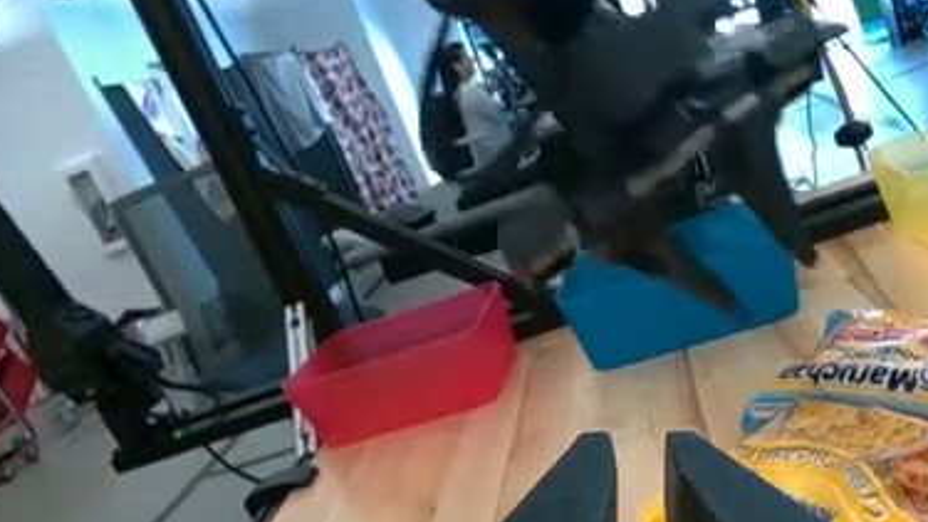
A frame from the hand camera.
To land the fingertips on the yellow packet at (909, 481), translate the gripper 4.9 inches to the right, 4.5 inches down and 7.2 inches forward.
